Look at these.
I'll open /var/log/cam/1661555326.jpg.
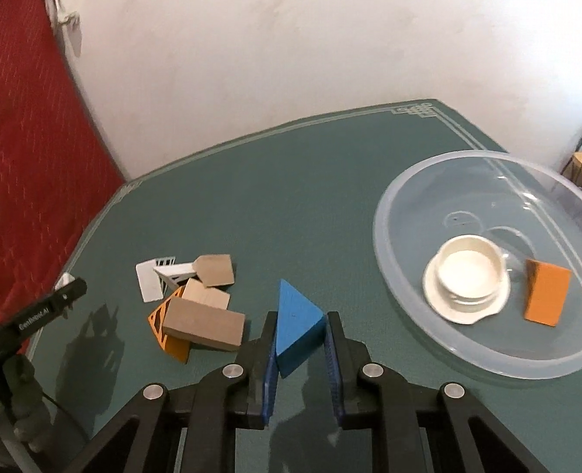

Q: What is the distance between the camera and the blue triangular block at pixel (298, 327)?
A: Around 10 cm
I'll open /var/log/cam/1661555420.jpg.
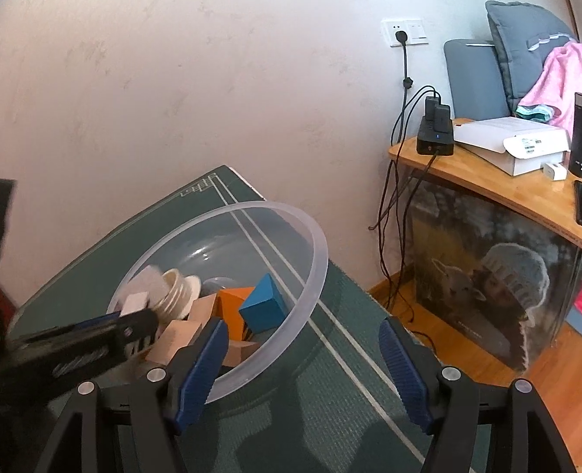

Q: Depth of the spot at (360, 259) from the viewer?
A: Around 84 cm
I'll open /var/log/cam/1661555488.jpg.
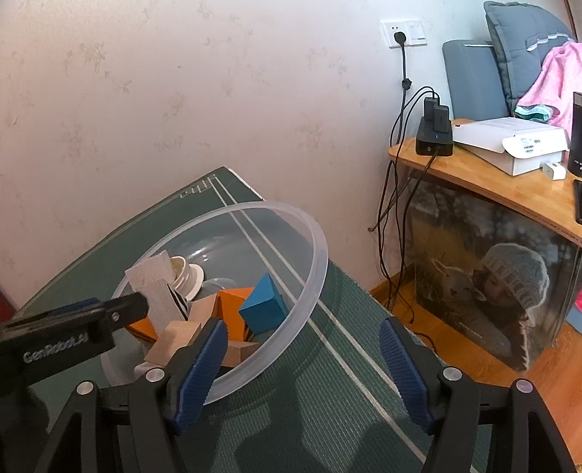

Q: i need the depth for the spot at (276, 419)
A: Around 13 cm
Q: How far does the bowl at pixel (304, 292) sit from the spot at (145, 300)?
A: Around 11 cm
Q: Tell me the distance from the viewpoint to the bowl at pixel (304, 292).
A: Around 16 cm
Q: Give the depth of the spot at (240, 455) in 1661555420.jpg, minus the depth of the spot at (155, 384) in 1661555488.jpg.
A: 6 cm
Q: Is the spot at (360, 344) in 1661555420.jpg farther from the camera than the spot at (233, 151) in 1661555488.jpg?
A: No
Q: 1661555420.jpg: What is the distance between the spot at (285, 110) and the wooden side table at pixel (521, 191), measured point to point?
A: Around 53 cm
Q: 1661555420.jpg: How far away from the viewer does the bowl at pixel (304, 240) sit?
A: Around 23 cm
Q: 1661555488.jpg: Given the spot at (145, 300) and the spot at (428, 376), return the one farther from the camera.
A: The spot at (145, 300)
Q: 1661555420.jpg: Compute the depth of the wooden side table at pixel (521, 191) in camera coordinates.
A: Around 35 cm
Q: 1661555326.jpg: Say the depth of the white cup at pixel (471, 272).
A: Around 15 cm
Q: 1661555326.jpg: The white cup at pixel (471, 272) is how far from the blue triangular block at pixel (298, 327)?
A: Around 13 cm
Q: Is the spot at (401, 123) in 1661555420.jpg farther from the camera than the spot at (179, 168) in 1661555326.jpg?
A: Yes
